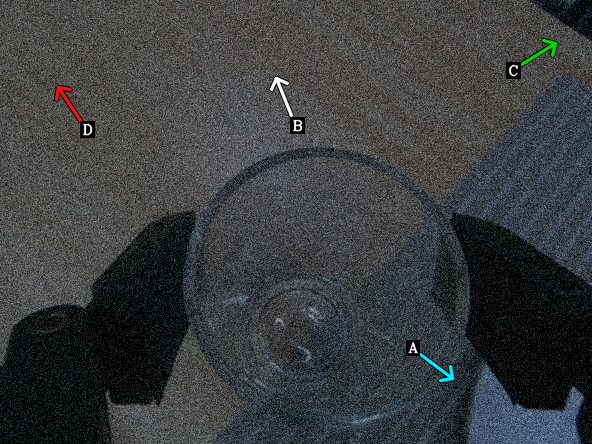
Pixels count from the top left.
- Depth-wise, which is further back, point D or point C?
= point C
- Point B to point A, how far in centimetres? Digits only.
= 22
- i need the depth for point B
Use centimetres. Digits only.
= 29
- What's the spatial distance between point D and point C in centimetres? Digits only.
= 38
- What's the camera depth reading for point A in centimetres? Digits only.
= 22
